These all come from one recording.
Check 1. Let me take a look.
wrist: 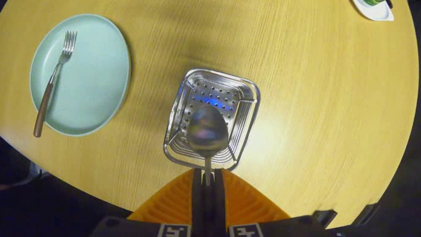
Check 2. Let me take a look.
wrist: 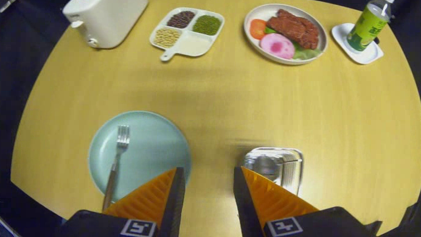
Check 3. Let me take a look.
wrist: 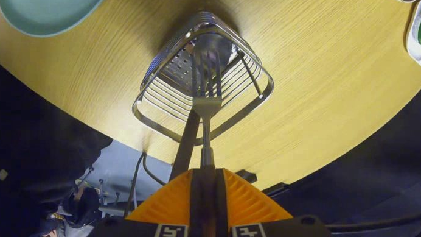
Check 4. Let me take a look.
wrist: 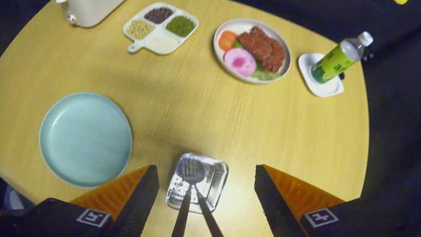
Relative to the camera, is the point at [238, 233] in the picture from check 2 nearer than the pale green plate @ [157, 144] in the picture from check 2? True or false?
True.
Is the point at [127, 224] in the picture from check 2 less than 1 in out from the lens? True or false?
False.
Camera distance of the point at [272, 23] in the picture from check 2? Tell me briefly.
Looks like 15.5 in.
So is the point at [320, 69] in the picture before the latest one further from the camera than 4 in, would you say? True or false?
True.
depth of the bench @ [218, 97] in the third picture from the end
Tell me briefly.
Approximately 14.6 in.
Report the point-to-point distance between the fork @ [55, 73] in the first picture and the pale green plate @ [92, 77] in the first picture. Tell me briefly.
About 3.4 in apart.
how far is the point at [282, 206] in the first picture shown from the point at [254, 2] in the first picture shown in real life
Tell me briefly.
Roughly 14.7 in in a straight line.
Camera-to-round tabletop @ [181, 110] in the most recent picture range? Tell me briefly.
Maybe 15.0 in.
